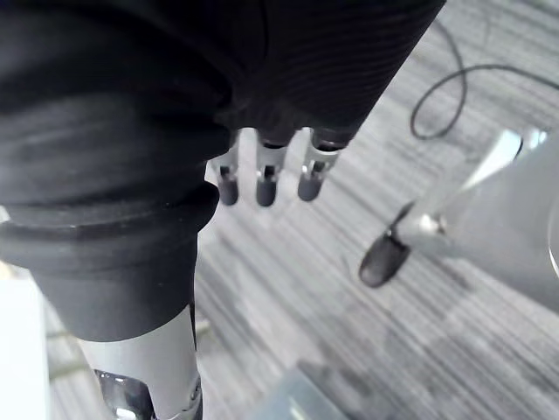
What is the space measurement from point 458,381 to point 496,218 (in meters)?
0.51

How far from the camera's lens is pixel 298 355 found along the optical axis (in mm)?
663

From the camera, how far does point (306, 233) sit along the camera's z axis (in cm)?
66.1

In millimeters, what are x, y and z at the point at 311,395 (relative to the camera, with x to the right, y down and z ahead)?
(77, 341, 521)

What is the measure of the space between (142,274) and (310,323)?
2.144ft

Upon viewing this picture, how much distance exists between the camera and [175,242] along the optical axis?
0.204ft

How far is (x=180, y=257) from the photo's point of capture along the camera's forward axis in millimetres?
69

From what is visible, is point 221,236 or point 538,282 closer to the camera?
point 538,282

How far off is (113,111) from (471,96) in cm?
67.0

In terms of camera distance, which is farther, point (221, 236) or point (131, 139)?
point (221, 236)

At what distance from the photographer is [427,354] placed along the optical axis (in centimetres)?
54.4

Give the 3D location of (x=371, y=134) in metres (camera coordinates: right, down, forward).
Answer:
(0.225, -0.199, 0.596)

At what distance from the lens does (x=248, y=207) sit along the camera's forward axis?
2.419 ft

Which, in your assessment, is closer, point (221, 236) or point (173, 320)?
point (173, 320)

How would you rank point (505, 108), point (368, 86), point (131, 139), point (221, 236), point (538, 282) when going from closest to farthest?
1. point (131, 139)
2. point (368, 86)
3. point (538, 282)
4. point (505, 108)
5. point (221, 236)

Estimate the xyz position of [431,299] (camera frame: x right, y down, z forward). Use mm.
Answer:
(328, 159, 540)

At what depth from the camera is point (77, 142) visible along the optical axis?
43mm

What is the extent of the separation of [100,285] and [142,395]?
3.6 centimetres

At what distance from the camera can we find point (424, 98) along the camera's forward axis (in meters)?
0.55

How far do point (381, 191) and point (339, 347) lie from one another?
1.240 feet

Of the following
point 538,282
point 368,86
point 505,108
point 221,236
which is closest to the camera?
point 368,86

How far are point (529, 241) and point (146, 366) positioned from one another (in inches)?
8.43

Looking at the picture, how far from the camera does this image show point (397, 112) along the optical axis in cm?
57.3
